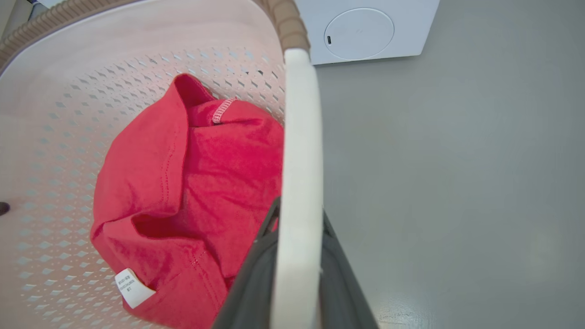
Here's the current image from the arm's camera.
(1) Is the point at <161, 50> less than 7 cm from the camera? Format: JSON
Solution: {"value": false}
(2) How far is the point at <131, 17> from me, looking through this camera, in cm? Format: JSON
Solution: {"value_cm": 13.2}
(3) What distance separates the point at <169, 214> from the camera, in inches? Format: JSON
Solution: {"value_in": 5.9}
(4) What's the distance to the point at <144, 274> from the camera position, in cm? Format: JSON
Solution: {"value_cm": 15.2}
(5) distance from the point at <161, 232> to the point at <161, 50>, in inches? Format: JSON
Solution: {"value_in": 5.0}
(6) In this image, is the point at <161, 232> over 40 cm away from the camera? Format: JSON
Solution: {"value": false}
